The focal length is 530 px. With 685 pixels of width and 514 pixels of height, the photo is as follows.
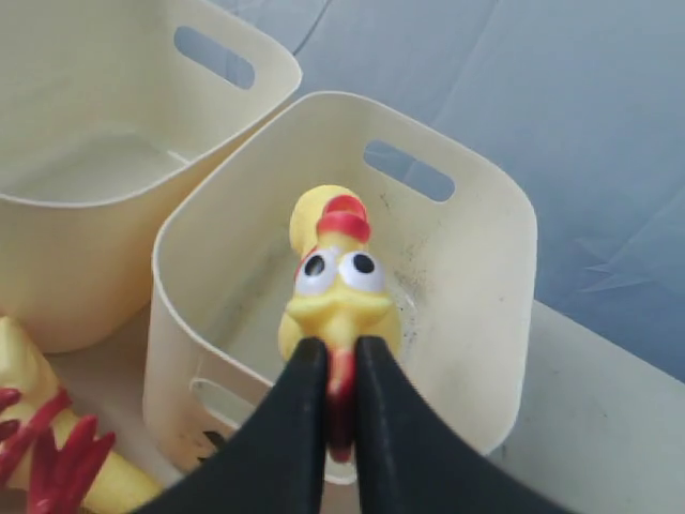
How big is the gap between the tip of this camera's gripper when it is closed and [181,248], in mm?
154

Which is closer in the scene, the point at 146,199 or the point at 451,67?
the point at 146,199

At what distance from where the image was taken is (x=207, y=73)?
1.445 feet

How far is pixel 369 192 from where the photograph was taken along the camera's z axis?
0.425m

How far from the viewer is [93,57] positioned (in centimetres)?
41.7

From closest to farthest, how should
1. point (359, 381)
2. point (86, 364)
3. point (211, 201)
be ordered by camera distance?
1. point (359, 381)
2. point (211, 201)
3. point (86, 364)

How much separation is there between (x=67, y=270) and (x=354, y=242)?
186 mm

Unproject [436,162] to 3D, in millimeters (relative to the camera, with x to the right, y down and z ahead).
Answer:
(71, -54, 393)

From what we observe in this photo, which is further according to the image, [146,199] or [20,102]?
[20,102]

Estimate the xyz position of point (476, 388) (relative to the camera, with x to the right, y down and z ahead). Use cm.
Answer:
(7.1, 8.0, 27.7)

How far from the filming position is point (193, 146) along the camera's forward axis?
0.485m

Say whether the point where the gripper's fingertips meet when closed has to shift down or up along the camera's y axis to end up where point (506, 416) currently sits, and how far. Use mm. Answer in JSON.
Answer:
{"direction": "down", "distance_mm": 46}

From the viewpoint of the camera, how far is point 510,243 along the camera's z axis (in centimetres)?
34.9

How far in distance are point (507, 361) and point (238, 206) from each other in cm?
17.5

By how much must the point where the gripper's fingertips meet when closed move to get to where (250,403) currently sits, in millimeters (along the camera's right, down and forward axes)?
(-36, 36, 93)

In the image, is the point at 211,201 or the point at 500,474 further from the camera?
the point at 211,201

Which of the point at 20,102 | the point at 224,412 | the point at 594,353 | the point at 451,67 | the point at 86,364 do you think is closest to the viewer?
the point at 224,412

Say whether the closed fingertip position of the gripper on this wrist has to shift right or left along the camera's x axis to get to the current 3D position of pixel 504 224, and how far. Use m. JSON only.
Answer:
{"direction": "right", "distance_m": 0.112}

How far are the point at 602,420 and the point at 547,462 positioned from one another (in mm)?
81

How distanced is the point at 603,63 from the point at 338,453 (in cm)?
49.7

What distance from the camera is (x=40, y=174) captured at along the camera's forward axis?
416mm

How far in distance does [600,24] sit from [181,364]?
460 millimetres

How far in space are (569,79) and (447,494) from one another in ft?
1.724

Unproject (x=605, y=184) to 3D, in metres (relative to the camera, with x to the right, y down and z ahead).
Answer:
(0.273, -0.052, 0.550)

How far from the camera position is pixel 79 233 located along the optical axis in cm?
23.7

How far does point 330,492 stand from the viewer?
9.50 inches

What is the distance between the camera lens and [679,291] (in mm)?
578
